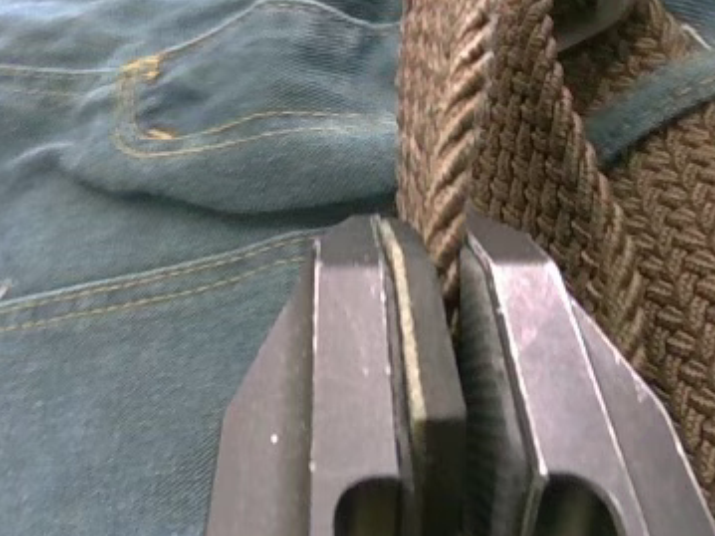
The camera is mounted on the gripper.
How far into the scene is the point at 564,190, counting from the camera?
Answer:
128 millimetres
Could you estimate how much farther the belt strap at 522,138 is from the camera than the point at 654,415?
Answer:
67 millimetres
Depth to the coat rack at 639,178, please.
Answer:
Can't see any coat rack
